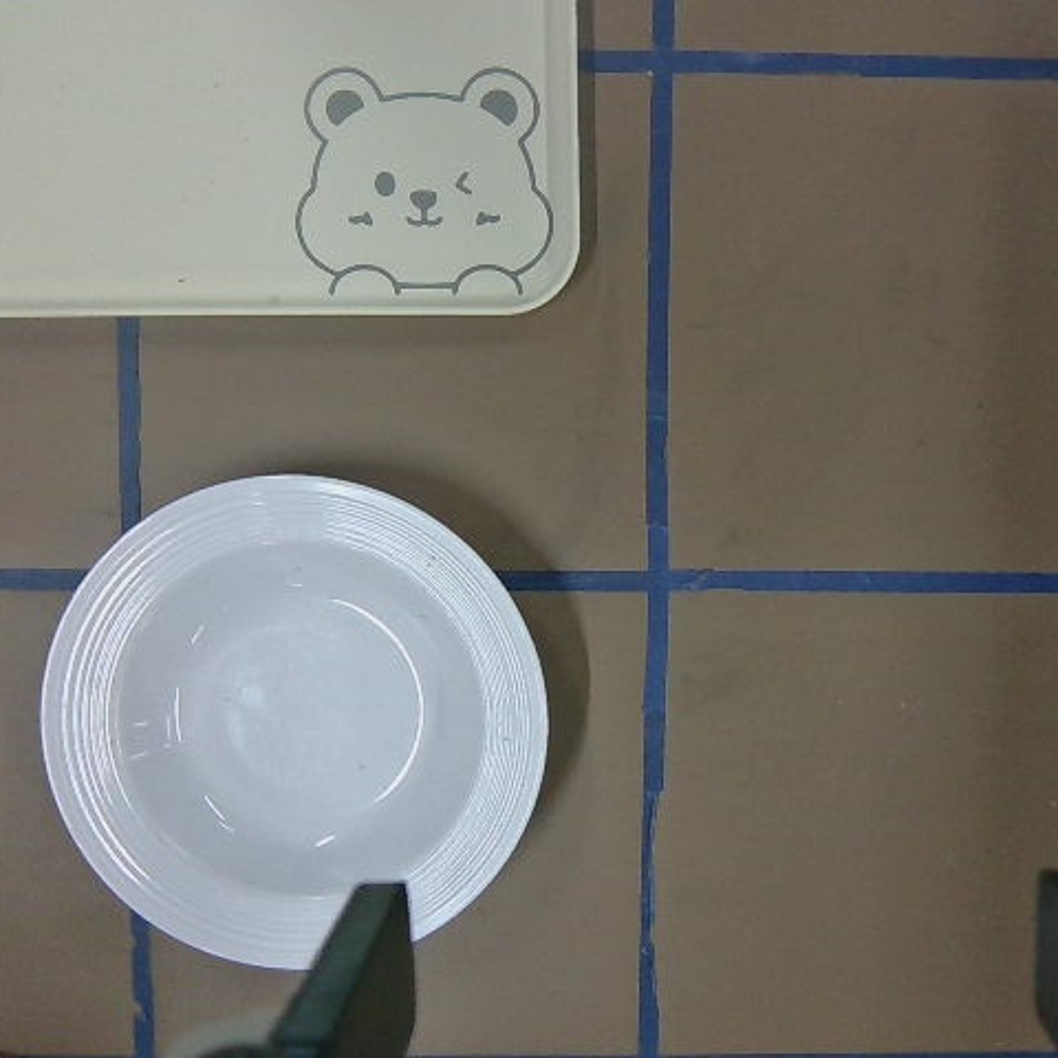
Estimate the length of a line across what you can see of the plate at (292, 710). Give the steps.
Actual size: about 22.5 cm
Opposite edges: (49, 779), (537, 657)
Apparent size = sqrt((537 - 49)^2 + (779 - 657)^2) = 503 px
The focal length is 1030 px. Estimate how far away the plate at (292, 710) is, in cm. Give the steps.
Depth = focal length * actual size / apparent size = 1030 * 22.5 / 503 = 46.1 cm
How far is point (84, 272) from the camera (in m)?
0.467
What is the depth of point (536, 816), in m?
0.495
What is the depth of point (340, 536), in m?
0.456
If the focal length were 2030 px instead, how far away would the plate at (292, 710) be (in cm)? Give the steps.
Depth = focal length * actual size / apparent size = 2030 * 22.5 / 503 = 90.8 cm
